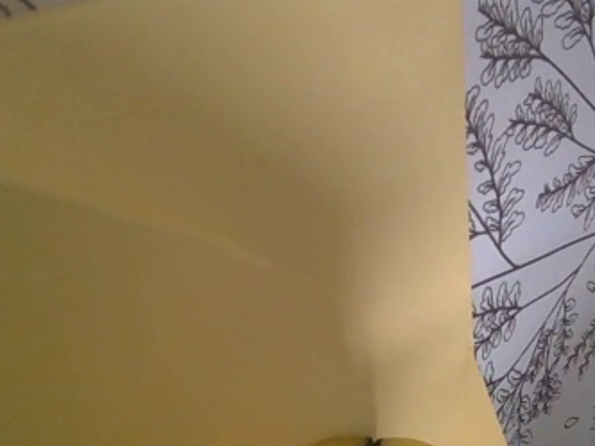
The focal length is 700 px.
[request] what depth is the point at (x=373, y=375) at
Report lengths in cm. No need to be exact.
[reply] 9cm from the camera.
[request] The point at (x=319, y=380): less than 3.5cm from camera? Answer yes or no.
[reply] No.
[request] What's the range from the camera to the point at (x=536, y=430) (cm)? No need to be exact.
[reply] Roughly 13cm.
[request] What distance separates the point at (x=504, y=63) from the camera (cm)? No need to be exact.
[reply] Approximately 9cm.
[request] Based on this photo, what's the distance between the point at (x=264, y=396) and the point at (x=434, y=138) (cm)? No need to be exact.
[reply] Roughly 4cm in a straight line.
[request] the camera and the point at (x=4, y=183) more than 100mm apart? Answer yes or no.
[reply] No.
